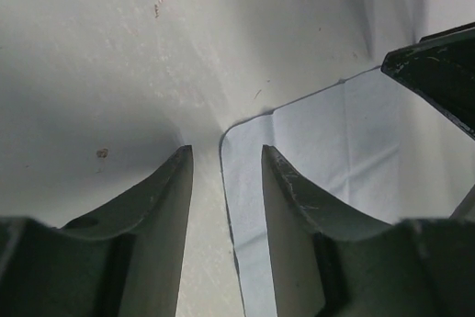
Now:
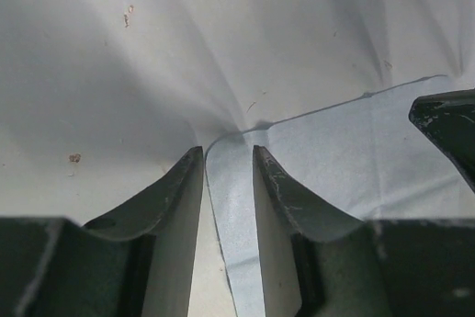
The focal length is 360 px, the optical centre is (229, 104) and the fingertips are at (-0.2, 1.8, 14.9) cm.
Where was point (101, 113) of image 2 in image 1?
[130, 105]
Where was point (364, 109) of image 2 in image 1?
[339, 94]
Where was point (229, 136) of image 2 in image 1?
[240, 123]
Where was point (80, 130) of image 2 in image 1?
[108, 123]
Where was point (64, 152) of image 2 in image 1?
[92, 148]
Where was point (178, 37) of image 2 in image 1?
[201, 28]
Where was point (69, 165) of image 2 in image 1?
[96, 161]
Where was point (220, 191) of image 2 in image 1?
[231, 175]
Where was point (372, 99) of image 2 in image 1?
[345, 85]
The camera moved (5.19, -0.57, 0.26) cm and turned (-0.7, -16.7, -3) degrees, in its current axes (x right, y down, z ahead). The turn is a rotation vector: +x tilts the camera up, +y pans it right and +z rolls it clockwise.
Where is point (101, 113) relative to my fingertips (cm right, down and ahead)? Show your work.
In image 1: (130, 105)
Lens distortion: small
With the camera's turn undone = (130, 105) rotated by (0.7, 16.7, 3) degrees = (237, 98)
Parallax in x = 237 - 101 = 136 px
Pixels from centre = 237 - 229 = 8 px
Depth = (focal length * move right - pixels from centre * move ahead) / parallax = (360 * 5.19 - 8 * 0.26) / 136 = (1868.4 - 2.08) / 136 = 1866.32 / 136 = 13.7 cm
Right of the camera = (x - centre x) * depth / focal length = (101 - 229) * 13.7 / 360 = -4.9 cm
Down from the camera = (y - centre y) * depth / focal length = (113 - 104) * 13.7 / 360 = 0.3 cm
From the fingertips = (right, down, depth) - fingertips = (-4.9, 0.3, 13.7) - (-0.2, 1.8, 14.9) = (-4.7, -1.5, -1.2) cm
Between the fingers? no
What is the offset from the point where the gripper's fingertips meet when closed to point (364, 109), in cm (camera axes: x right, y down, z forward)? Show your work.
In image 1: (339, 94)
Lens distortion: small
With the camera's turn undone = (339, 94) rotated by (0.7, 16.7, 3) degrees = (470, 97)
Parallax in x = 470 - 364 = 106 px
Pixels from centre = 470 - 229 = 241 px
Depth = (focal length * move right - pixels from centre * move ahead) / parallax = (360 * 5.19 - 241 * 0.26) / 106 = (1868.4 - 62.66) / 106 = 1805.74 / 106 = 17.0 cm
Right of the camera = (x - centre x) * depth / focal length = (364 - 229) * 17.0 / 360 = 6.4 cm
Down from the camera = (y - centre y) * depth / focal length = (109 - 104) * 17.0 / 360 = 0.2 cm
From the fingertips = (right, down, depth) - fingertips = (6.4, 0.2, 17.0) - (-0.2, 1.8, 14.9) = (6.6, -1.6, 2.1) cm
Between the fingers? no
